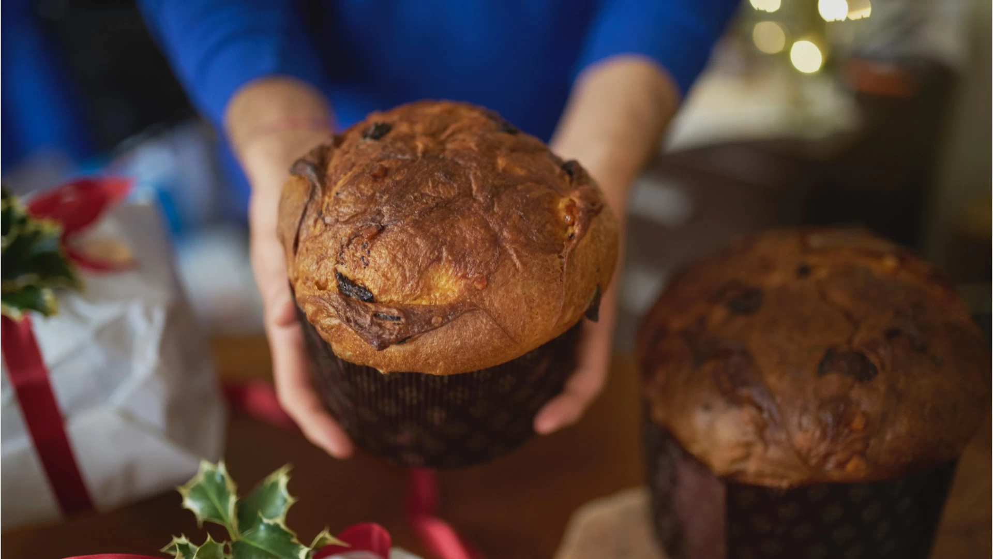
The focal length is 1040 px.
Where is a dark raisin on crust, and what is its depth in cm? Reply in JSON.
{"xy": [847, 364], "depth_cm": 54.5}
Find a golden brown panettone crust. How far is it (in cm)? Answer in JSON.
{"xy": [442, 239], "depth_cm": 47.8}
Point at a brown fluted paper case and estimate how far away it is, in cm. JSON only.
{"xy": [440, 404], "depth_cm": 52.7}
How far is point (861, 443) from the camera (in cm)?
53.8
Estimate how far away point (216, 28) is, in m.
0.71
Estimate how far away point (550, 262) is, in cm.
48.6
